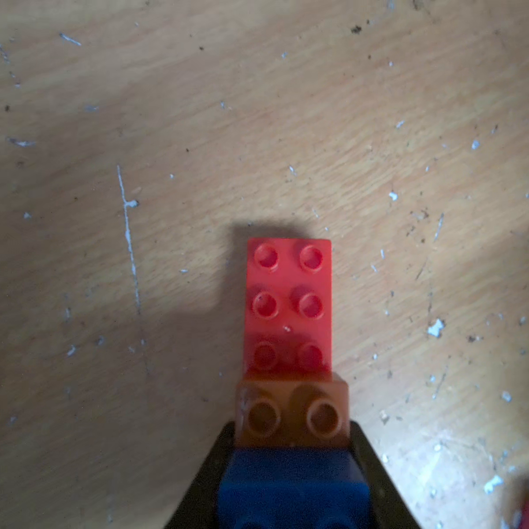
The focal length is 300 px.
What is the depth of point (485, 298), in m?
0.127
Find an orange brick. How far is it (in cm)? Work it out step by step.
Location: (291, 410)
Edges: (235, 409), (348, 410)
Size in pixels = √((348 - 235)² + (410 - 409)²) = 113 px
Physical size ≈ 3.0 cm
Depth = focal length × physical size / size in pixels = 300 × 3.0 / 113 = 8.0 cm
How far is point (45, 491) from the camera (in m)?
0.110
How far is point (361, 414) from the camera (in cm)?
11.9
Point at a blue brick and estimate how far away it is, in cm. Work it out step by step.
Location: (282, 487)
Edges: (219, 488), (368, 488)
Size in pixels = 368 - 219 = 149 px
Physical size ≈ 3.2 cm
Depth = focal length × physical size / size in pixels = 300 × 3.2 / 149 = 6.4 cm
